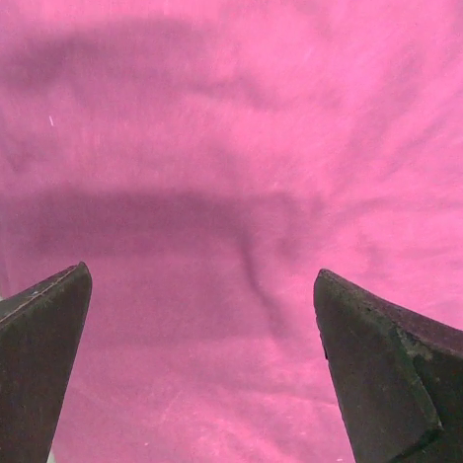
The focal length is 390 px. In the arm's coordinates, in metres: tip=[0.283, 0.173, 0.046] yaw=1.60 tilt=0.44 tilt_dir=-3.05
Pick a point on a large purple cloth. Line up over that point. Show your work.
Large purple cloth: at (212, 146)
Where the gripper would land: (203, 236)
Gap right in the picture ≈ 0.004 m
Gap up in the picture ≈ 0.042 m
Picture right, in the arm's axes = (cos(yaw), sin(yaw)) = (cos(1.60), sin(1.60)) = (-0.029, 1.000)
Picture up, in the arm's axes = (-sin(yaw), cos(yaw)) = (-1.000, -0.029)
Move = gap right × picture right + gap up × picture up = 0.004 × (-0.029, 1.000) + 0.042 × (-1.000, -0.029) = (-0.042, 0.003) m
Goal = tip + move = (0.283, 0.173) + (-0.042, 0.003) = (0.241, 0.176) m
Distance to move = √((-0.042)² + 0.003²) = 0.042 m
Lined up before the move (within 0.02 m)? 0.042 ≥ 0.02, so no
